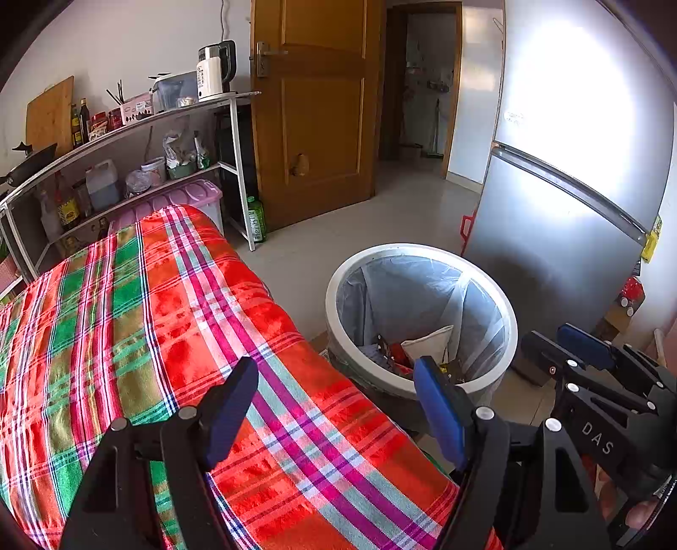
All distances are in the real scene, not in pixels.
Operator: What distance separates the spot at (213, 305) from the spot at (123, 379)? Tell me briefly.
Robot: Best guess: 111 mm.
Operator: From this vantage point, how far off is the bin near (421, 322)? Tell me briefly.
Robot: About 424 mm from the camera.
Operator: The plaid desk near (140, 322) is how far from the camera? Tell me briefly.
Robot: 201 mm from the camera.
